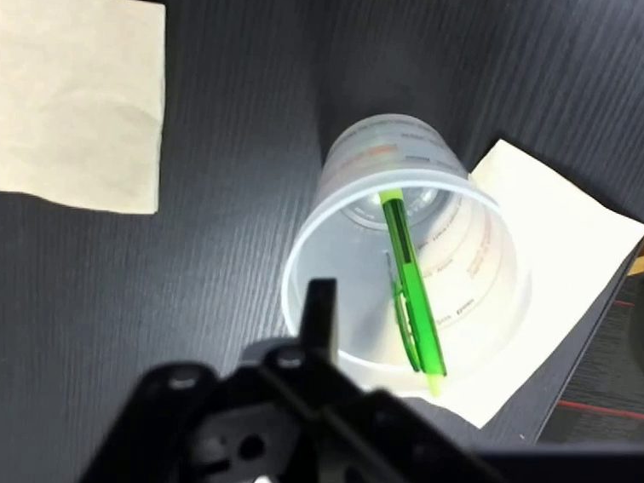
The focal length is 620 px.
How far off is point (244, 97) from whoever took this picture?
roughly 30.0 centimetres

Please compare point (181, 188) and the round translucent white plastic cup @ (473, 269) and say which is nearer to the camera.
the round translucent white plastic cup @ (473, 269)

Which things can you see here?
I can see a translucent cup, a green pen, two pale napkin-like squares, a dark wood-grain surface and part of a black gripper.

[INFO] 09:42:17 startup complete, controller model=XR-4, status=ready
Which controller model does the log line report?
The log line reports controller model XR-4.

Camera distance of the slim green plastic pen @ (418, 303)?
roughly 25.4 centimetres

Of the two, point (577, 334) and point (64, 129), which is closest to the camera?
point (64, 129)

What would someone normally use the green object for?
Writing.

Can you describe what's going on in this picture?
A translucent plastic cup lies on a dark wood-grain surface with a green pen inside it. Pale napkin-like squares are on the surface, one of them partly under the cup. Blurry black gripper parts show at the bottom of the view.

